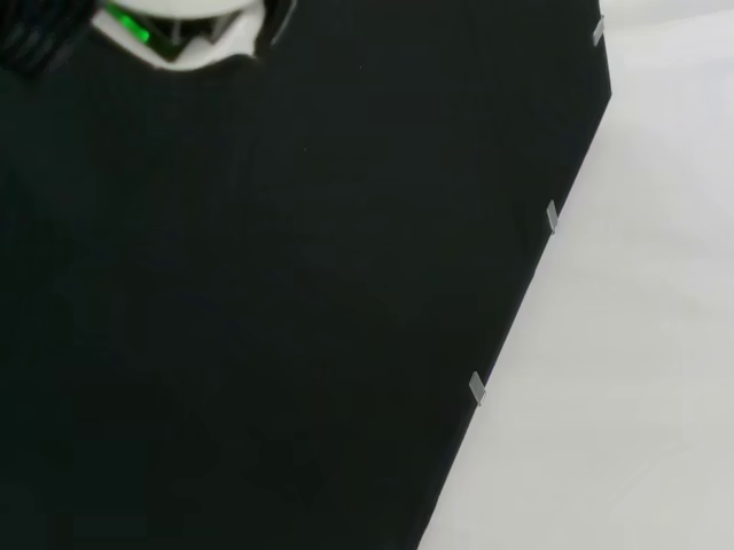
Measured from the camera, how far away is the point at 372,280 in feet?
1.894

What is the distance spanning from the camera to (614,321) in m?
0.803

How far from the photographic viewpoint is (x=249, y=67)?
0.428m

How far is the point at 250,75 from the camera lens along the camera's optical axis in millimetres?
429

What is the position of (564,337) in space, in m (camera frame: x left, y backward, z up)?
(-0.225, -0.812, -0.071)

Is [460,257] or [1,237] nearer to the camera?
[1,237]

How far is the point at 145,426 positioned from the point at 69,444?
47 mm

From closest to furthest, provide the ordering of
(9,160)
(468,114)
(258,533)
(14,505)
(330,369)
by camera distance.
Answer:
1. (9,160)
2. (14,505)
3. (258,533)
4. (330,369)
5. (468,114)

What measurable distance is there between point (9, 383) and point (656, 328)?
0.661 metres

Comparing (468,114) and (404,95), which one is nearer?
(404,95)

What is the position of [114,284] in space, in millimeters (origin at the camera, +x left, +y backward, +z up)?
(134, -370, -5)

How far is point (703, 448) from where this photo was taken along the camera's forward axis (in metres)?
0.683

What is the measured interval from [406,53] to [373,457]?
34.7cm

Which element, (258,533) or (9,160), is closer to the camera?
(9,160)

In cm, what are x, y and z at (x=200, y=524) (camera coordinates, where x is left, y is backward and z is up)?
(10.8, -44.8, -15.8)

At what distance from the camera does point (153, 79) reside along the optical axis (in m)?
0.372

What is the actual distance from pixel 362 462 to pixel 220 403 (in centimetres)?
19.7

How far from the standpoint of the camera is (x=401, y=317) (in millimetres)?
627

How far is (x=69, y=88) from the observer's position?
1.094 feet

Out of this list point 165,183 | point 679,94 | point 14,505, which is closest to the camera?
point 14,505

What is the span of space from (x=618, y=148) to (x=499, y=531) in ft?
1.802

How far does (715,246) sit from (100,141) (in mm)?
710

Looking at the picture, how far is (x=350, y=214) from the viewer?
537 millimetres
